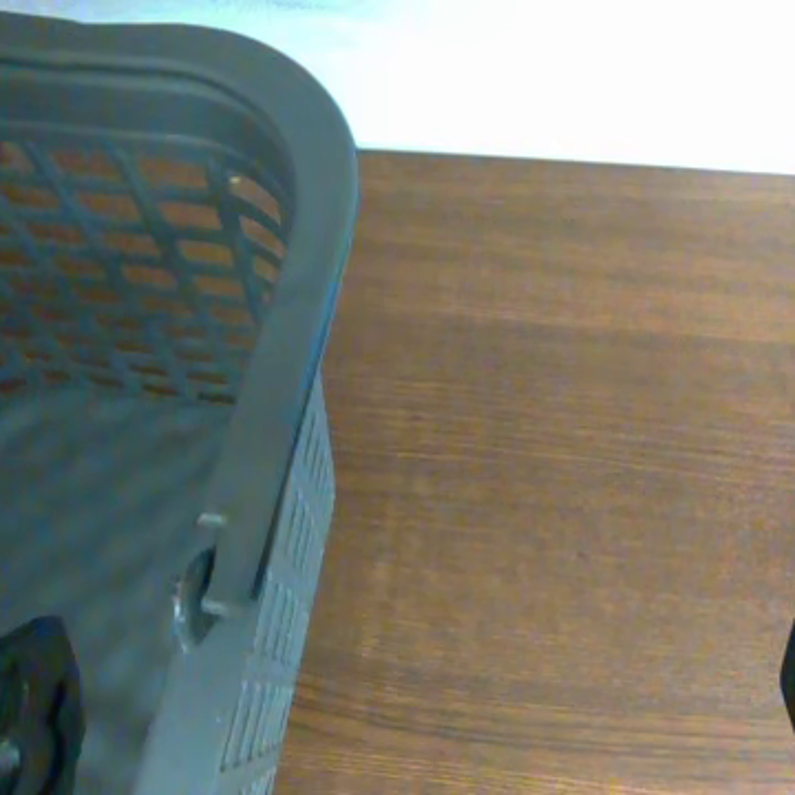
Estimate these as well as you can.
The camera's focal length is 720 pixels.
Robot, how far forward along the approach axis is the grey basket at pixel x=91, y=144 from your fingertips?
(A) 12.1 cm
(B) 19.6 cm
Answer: (B)
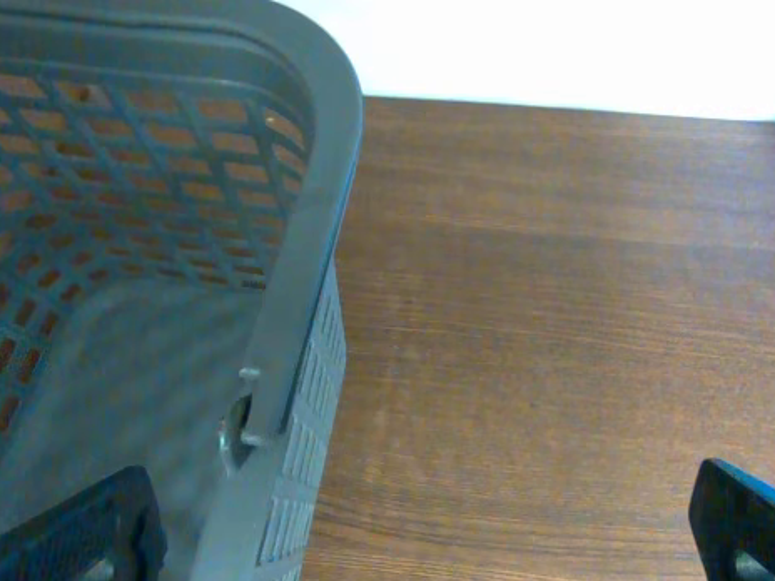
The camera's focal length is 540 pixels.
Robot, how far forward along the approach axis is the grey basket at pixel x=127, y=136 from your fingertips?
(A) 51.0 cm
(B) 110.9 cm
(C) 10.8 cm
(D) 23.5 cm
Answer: (D)
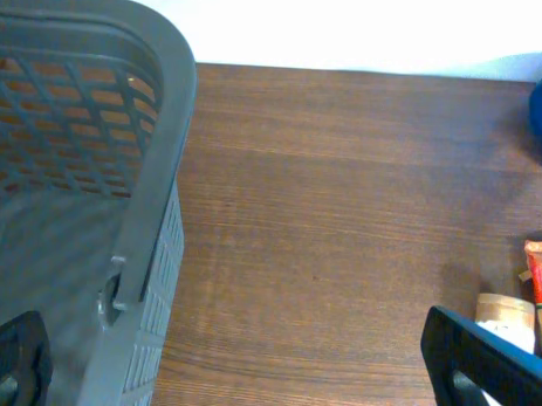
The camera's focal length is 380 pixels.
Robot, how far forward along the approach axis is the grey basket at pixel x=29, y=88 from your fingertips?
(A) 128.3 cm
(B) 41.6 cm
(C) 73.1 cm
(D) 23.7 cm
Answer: (D)
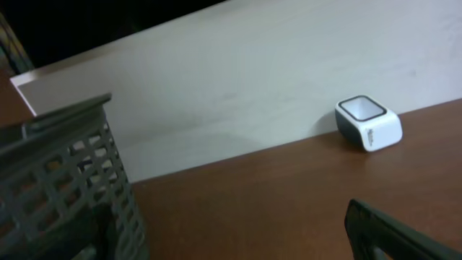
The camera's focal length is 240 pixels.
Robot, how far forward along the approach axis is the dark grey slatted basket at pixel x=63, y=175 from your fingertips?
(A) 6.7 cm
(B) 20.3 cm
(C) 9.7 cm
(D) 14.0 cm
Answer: (D)
